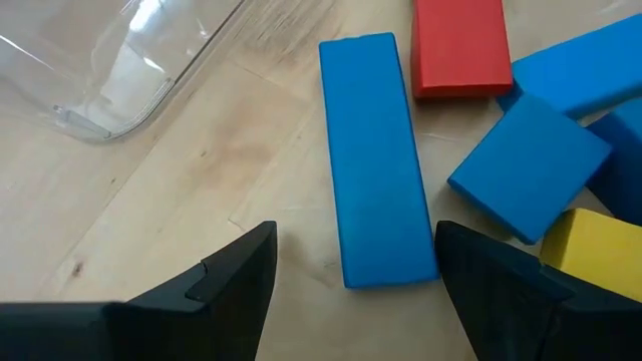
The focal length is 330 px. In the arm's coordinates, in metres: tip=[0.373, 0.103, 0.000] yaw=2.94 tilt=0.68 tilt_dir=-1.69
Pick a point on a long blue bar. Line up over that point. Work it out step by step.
Long blue bar: pixel (373, 150)
Going straight down, the gripper lands at: (353, 240)
Error right in the image ≈ 0.007 m
Error up in the image ≈ 0.027 m
Image right, in the arm's axes = (cos(yaw), sin(yaw)) = (cos(2.94), sin(2.94)) = (-0.980, 0.200)
Image up, in the arm's axes = (-sin(yaw), cos(yaw)) = (-0.200, -0.980)
Move = error right × image right + error up × image up = 0.007 × (-0.980, 0.200) + 0.027 × (-0.200, -0.980) = (-0.012, -0.025) m
Target = tip + move = (0.373, 0.103) + (-0.012, -0.025) = (0.361, 0.078) m
Length of the move = √((-0.012)² + (-0.025)²) = 0.028 m
Already lined up (within 0.02 m)? 0.028 ≥ 0.02, so no
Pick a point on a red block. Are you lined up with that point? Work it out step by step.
Red block: pixel (456, 45)
Going straight down, the gripper lands at: (353, 240)
Error right in the image ≈ 0.037 m
Error up in the image ≈ 0.064 m
Image right, in the arm's axes = (cos(yaw), sin(yaw)) = (cos(2.94), sin(2.94)) = (-0.980, 0.200)
Image up, in the arm's axes = (-sin(yaw), cos(yaw)) = (-0.200, -0.980)
Move = error right × image right + error up × image up = 0.037 × (-0.980, 0.200) + 0.064 × (-0.200, -0.980) = (-0.049, -0.055) m
Target = tip + move = (0.373, 0.103) + (-0.049, -0.055) = (0.324, 0.048) m
Length of the move = √((-0.049)² + (-0.055)²) = 0.074 m
Lined up (within 0.02 m)? 0.074 ≥ 0.02, so no
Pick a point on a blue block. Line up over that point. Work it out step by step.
Blue block: pixel (526, 164)
Going straight down, the gripper lands at: (353, 240)
Error right in the image ≈ 0.051 m
Error up in the image ≈ 0.019 m
Image right, in the arm's axes = (cos(yaw), sin(yaw)) = (cos(2.94), sin(2.94)) = (-0.980, 0.200)
Image up, in the arm's axes = (-sin(yaw), cos(yaw)) = (-0.200, -0.980)
Move = error right × image right + error up × image up = 0.051 × (-0.980, 0.200) + 0.019 × (-0.200, -0.980) = (-0.054, -0.008) m
Target = tip + move = (0.373, 0.103) + (-0.054, -0.008) = (0.319, 0.095) m
Length of the move = √((-0.054)² + (-0.008)²) = 0.055 m
Already lined up (within 0.02 m)? 0.055 ≥ 0.02, so no
